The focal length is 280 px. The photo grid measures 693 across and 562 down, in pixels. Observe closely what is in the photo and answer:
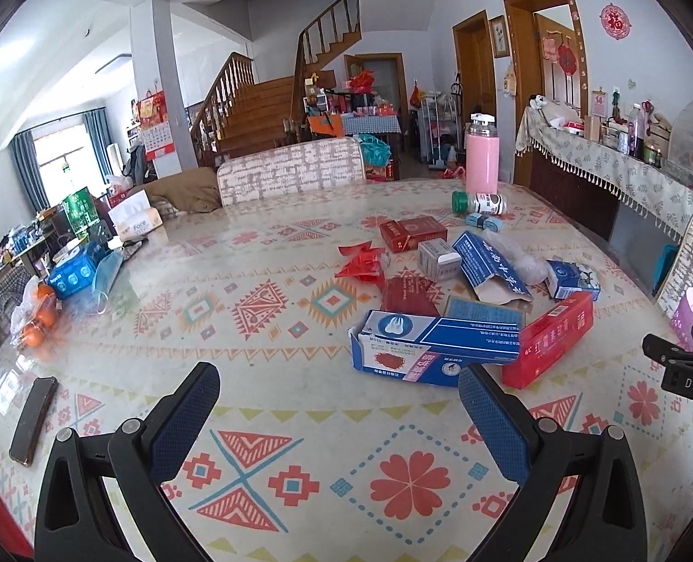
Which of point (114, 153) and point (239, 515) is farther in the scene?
point (114, 153)

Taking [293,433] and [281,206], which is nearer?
[293,433]

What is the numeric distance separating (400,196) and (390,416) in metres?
0.491

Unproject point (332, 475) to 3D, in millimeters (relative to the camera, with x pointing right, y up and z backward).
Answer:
(-9, -138, -165)

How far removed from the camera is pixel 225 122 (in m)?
3.454

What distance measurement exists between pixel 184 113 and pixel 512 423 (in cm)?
324.9

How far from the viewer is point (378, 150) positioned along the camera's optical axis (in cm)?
233.5

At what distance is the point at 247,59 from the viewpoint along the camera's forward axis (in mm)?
3826

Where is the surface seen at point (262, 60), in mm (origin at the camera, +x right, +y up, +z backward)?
(-1533, 4125, -3885)

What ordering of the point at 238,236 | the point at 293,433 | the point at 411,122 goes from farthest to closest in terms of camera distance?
1. the point at 411,122
2. the point at 238,236
3. the point at 293,433

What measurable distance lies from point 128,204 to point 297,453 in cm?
83.9

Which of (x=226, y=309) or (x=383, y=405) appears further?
(x=226, y=309)

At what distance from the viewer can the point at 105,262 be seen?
45.8cm

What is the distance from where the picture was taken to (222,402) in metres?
0.223

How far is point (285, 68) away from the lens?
12.945ft

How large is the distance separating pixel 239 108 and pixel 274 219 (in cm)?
419.8

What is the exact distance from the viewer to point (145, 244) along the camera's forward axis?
0.605m

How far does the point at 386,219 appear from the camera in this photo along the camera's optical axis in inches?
19.59

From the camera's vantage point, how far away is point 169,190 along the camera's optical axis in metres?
0.725

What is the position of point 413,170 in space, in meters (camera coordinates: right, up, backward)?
(0.890, 1.461, -3.464)

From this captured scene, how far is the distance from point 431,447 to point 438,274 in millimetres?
198

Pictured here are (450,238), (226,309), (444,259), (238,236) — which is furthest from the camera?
(238,236)

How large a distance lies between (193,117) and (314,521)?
613.0 centimetres
